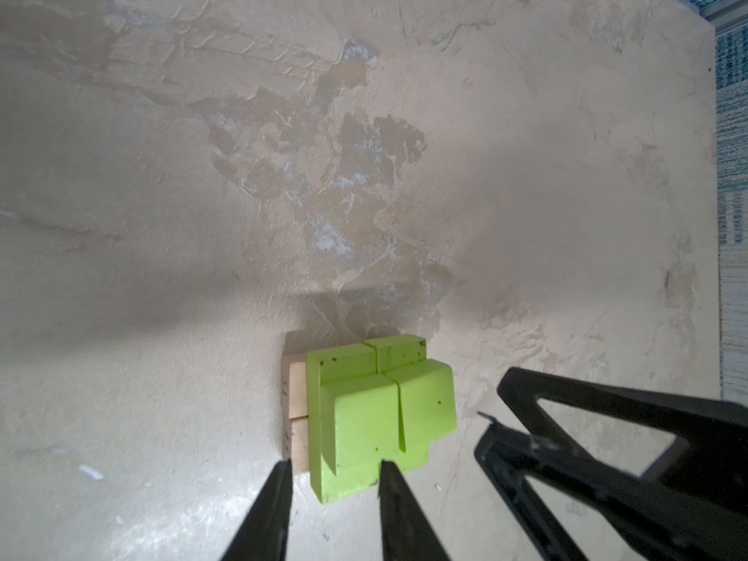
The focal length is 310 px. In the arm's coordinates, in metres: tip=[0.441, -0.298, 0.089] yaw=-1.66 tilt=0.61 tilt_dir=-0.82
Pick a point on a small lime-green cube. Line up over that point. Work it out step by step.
Small lime-green cube: pixel (359, 404)
Where the gripper would land: (276, 379)
Error right in the picture ≈ 0.023 m
Error up in the picture ≈ 0.000 m
Picture right, in the arm's axes = (cos(yaw), sin(yaw)) = (cos(-1.66), sin(-1.66)) = (-0.089, -0.996)
Picture up, in the arm's axes = (-sin(yaw), cos(yaw)) = (0.996, -0.089)
Move = error right × picture right + error up × picture up = 0.023 × (-0.089, -0.996) + 0.000 × (0.996, -0.089) = (-0.002, -0.023) m
Goal = tip + move = (0.441, -0.298) + (-0.002, -0.023) = (0.439, -0.321) m
Length of the move = √((-0.002)² + (-0.023)²) = 0.023 m
Lined up before moving (within 0.02 m)? 0.023 ≥ 0.02, so no
